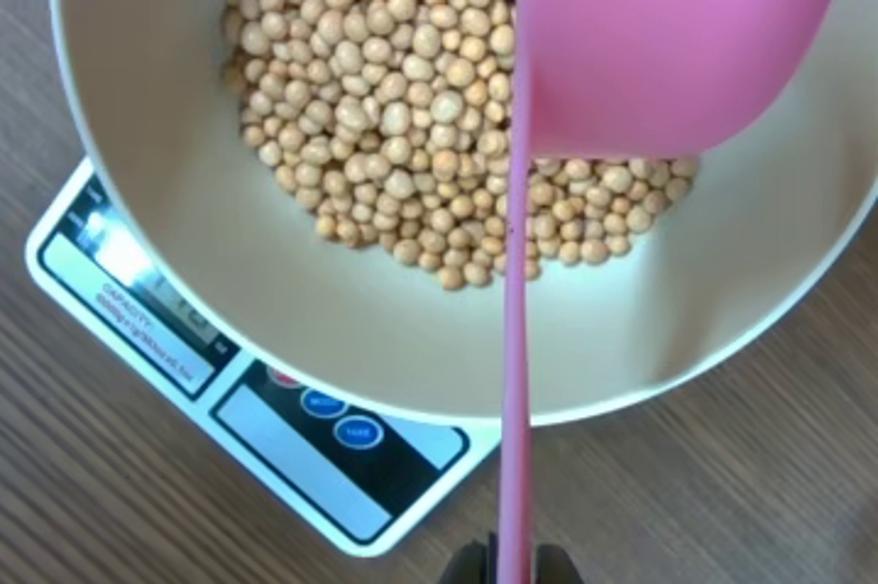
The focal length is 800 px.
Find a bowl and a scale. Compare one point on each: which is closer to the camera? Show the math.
Bowl: at (343, 316), depth ≈ 18.5 cm
Scale: at (360, 465), depth ≈ 25.3 cm
Depths: 18.5 < 25.3
Closer: bowl
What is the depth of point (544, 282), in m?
0.213
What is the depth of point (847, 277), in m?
0.256
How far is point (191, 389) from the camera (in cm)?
25.3
